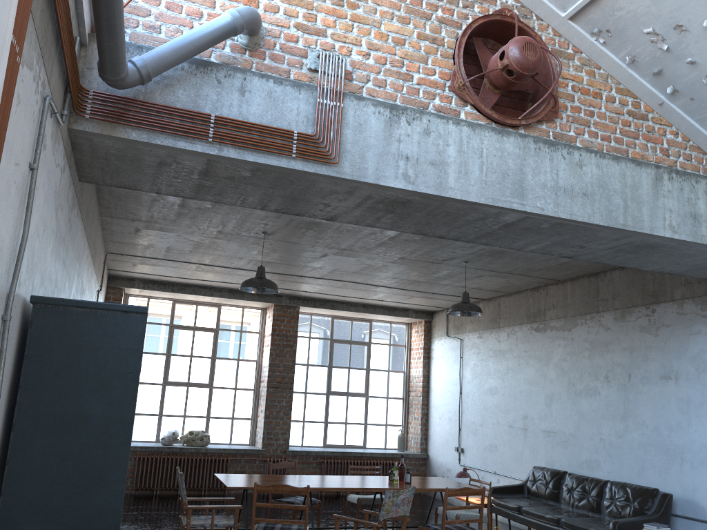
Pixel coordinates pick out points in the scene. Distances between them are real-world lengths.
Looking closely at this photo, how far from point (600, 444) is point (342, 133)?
20.8 ft

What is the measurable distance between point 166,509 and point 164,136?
7650 mm

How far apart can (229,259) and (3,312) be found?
6901mm

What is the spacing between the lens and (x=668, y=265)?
6.39 meters

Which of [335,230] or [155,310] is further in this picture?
[155,310]

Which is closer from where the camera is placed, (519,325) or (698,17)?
(698,17)

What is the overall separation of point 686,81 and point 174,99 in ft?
14.2

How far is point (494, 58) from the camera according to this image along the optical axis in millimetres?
5102

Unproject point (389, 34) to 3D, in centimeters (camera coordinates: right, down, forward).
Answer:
(28, -184, 489)

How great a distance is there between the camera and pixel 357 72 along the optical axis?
473 cm

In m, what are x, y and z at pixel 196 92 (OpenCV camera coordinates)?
(-1.06, -1.17, 4.14)

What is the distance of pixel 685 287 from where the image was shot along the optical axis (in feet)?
24.6

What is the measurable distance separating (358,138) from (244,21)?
44.0 inches

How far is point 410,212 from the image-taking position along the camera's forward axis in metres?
5.10

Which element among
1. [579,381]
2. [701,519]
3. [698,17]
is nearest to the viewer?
[698,17]

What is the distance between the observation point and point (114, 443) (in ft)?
10.1

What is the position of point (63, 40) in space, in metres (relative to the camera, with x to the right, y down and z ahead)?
(-1.42, -1.10, 2.99)

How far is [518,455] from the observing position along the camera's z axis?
10157 mm

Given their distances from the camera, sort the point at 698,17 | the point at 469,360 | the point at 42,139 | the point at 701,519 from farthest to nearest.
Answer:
the point at 469,360 > the point at 701,519 > the point at 698,17 > the point at 42,139

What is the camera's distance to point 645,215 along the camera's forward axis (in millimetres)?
5347

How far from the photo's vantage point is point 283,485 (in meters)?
6.27

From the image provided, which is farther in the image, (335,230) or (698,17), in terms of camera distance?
(335,230)

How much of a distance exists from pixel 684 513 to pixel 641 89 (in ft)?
16.0
